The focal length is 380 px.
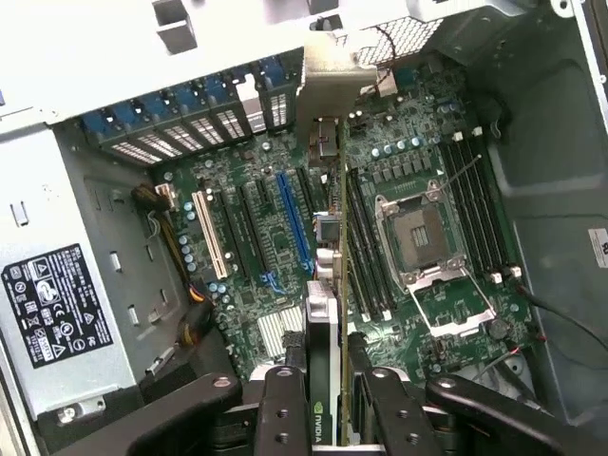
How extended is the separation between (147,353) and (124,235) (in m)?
0.088

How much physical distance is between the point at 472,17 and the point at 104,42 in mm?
345

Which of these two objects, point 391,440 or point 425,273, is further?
point 425,273

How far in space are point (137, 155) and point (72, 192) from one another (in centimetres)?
10.0

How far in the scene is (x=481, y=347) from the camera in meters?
0.382

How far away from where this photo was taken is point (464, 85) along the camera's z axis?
37.3 centimetres

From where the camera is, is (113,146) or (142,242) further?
(142,242)

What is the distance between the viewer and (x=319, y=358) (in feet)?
0.431

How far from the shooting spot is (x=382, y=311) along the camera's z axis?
0.373 m

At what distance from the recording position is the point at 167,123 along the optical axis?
0.854 feet

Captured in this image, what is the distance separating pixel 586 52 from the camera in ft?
0.743

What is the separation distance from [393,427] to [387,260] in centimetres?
30.2

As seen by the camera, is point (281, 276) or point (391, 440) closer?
point (391, 440)

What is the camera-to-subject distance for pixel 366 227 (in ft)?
1.216

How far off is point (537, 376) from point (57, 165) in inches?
18.75

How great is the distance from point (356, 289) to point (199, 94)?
8.98 inches

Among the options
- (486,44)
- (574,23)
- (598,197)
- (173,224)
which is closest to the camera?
(574,23)

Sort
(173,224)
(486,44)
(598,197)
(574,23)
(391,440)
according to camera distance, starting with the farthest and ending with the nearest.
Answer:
(173,224) → (486,44) → (598,197) → (574,23) → (391,440)

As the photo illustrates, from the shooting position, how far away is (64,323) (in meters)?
0.223

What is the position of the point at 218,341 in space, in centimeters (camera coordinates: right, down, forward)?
(-7.4, 9.6, 32.9)

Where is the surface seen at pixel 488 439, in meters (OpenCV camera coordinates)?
(0.045, 0.050, 0.090)

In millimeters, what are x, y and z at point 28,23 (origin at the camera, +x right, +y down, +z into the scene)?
(-277, -211, 373)

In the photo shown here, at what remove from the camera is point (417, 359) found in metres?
0.379
